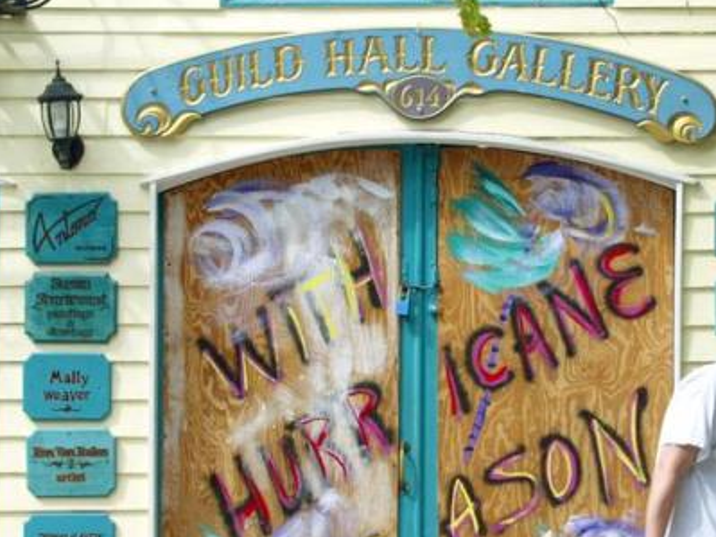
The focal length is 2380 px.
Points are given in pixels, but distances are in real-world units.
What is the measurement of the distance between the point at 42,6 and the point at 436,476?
2.29 meters

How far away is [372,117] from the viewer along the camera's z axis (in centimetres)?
889

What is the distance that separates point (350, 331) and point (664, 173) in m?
1.30

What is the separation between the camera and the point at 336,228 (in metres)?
8.94

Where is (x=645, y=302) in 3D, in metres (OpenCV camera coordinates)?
(1.07, 0.13, 8.85)

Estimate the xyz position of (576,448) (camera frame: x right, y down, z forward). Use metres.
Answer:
(0.81, 0.67, 8.82)

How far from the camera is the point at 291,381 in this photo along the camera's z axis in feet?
29.2

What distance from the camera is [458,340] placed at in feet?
29.0

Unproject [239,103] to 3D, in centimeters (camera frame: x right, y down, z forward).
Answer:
(-44, -61, 889)

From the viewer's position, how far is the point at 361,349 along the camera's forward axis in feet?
29.2

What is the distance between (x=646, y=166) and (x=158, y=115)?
182 centimetres

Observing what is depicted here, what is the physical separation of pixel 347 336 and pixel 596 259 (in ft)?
3.19

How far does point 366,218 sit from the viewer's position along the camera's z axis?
29.3 feet

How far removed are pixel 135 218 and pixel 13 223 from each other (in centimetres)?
46

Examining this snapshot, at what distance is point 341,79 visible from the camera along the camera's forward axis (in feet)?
29.1

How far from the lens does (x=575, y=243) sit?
29.1 ft

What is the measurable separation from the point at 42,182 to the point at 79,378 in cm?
75

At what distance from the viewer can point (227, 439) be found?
351 inches
